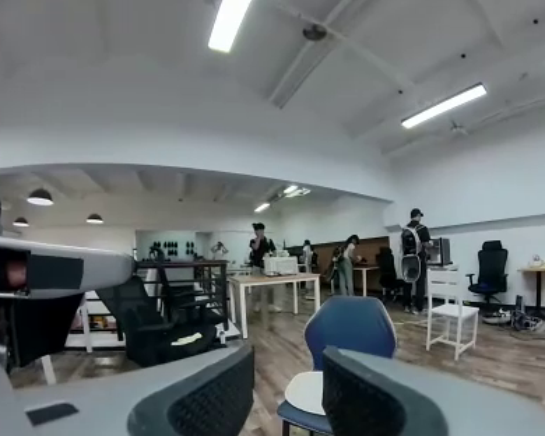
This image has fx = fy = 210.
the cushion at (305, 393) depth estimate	67.5 cm.
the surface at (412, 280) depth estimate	263.4 cm.
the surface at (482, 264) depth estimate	229.1 cm.
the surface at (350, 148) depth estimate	349.0 cm.
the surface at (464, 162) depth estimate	267.7 cm.
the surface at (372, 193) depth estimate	355.6 cm.
